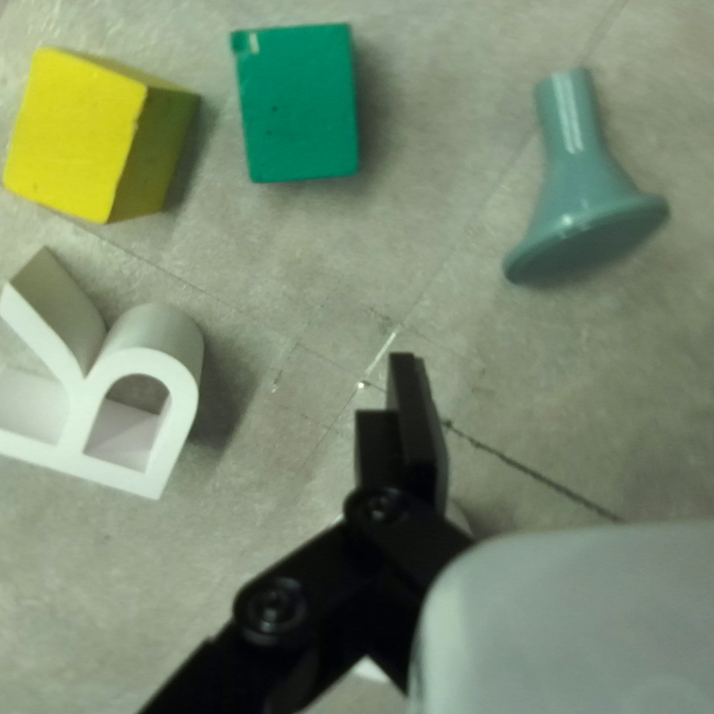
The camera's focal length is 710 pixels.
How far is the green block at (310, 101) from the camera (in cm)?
19.6
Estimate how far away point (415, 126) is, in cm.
23.3
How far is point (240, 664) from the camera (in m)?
0.091
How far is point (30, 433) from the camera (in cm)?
22.0
